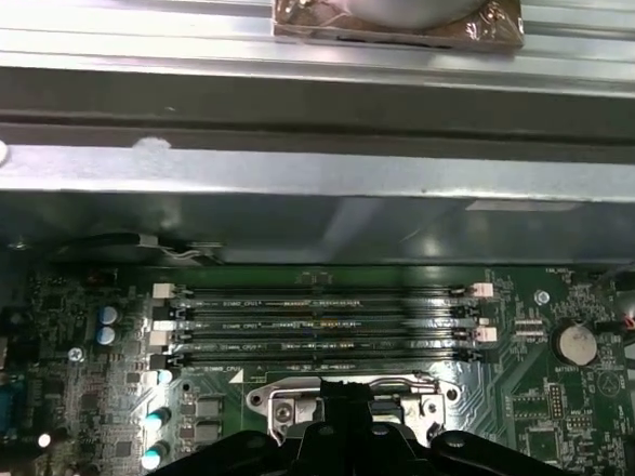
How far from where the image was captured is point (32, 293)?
20.1cm

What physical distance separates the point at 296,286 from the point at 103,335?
9.1 cm

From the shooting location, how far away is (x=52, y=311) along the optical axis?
20.0cm

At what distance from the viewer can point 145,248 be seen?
0.177 metres

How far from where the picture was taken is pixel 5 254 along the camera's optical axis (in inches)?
5.99

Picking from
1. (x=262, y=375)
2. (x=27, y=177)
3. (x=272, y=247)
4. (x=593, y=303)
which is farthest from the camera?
(x=593, y=303)

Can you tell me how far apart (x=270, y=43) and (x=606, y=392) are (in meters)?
0.268

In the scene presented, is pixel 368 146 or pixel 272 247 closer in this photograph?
pixel 368 146

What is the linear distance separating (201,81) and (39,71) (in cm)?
2.4

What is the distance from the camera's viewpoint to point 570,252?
0.628 ft

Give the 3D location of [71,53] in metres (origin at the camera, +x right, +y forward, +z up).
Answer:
(-0.141, 0.243, 0.106)

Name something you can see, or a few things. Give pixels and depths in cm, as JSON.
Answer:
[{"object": "case wall", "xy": [320, 179], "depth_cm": 6.6}]

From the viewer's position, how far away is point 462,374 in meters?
0.212

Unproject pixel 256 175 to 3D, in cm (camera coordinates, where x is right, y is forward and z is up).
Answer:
(-0.9, 6.6, 0.9)

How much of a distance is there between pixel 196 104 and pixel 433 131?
0.038 metres

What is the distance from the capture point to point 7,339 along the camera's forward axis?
17.2 centimetres

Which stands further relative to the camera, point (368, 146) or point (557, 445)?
point (557, 445)

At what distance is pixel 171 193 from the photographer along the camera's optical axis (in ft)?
0.212
